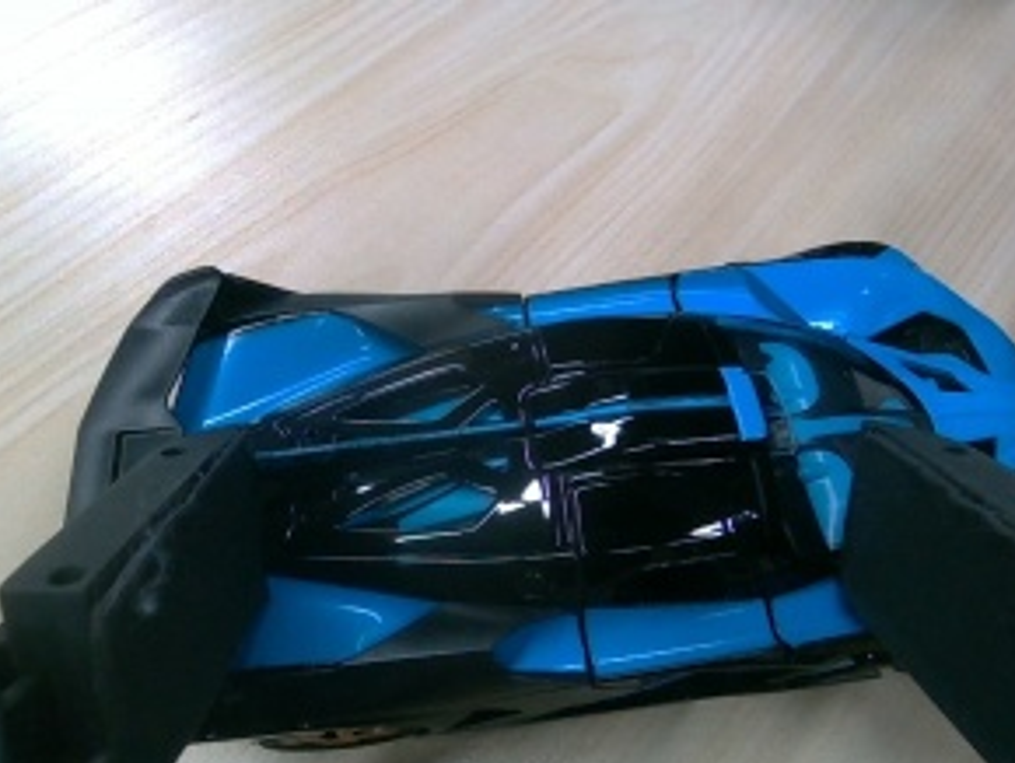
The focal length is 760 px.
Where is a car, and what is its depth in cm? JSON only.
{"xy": [554, 463], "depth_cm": 10.1}
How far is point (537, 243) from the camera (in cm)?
16.4
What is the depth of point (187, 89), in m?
0.191
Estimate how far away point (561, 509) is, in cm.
9.9
